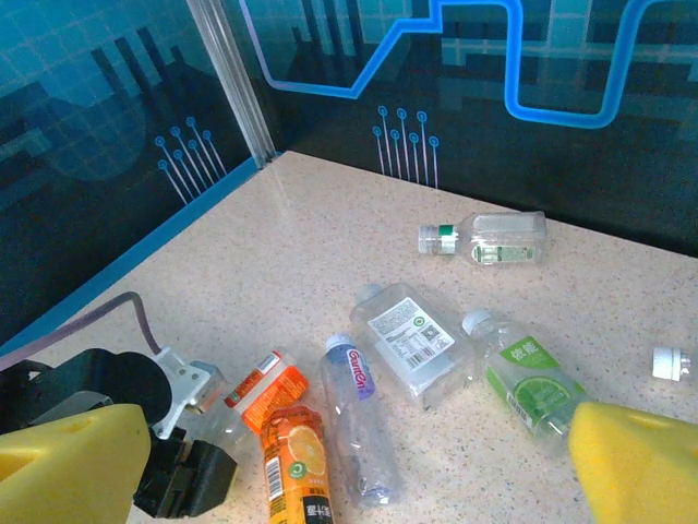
Question: Suppose you drive the end effector forward by 70 cm. Would you still come up short of the white cap near (478,316)?
Answer: No

Question: Please estimate the fingertips' distance from the lime-labelled bottle near (521,371). Answer in a sentence.
Answer: Distance from the claw tips to the lime-labelled bottle near (521,371) is estimated at 36 cm.

Question: Side of the white cap near (478,316) with respect to the end effector: left or right? Answer in a sentence.
Answer: Aligning the TCP with the white cap near (478,316) requires a shift to the right.

